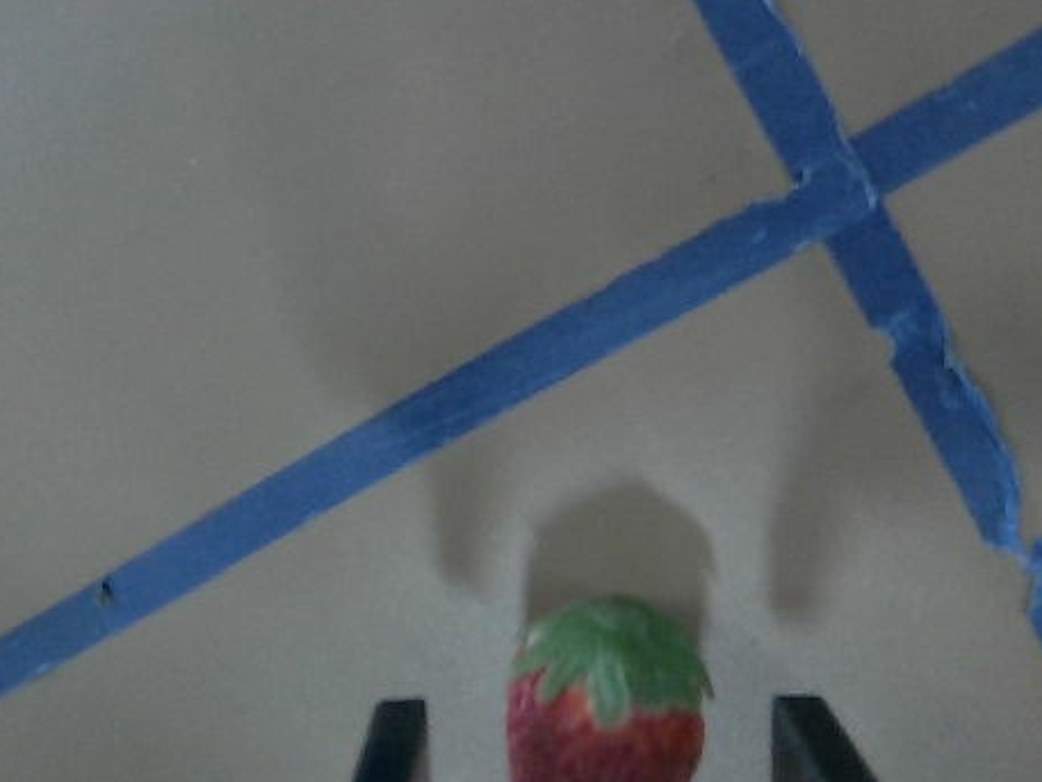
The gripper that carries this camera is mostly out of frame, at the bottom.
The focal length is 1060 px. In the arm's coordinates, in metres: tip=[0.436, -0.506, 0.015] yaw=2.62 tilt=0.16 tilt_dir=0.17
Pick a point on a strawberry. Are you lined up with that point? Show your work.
Strawberry: at (609, 678)
Where the gripper would land: (599, 756)
Error right in the picture ≈ 0.002 m
Error up in the picture ≈ 0.014 m
Picture right, in the arm's axes = (cos(yaw), sin(yaw)) = (cos(2.62), sin(2.62)) = (-0.867, 0.498)
Picture up, in the arm's axes = (-sin(yaw), cos(yaw)) = (-0.498, -0.867)
Move = error right × picture right + error up × picture up = 0.002 × (-0.867, 0.498) + 0.014 × (-0.498, -0.867) = (-0.009, -0.011) m
Goal = tip + move = (0.436, -0.506) + (-0.009, -0.011) = (0.427, -0.517) m
Distance to move = √((-0.009)² + (-0.011)²) = 0.014 m
Lined up (within 0.02 m)? 0.014 < 0.02, so yes
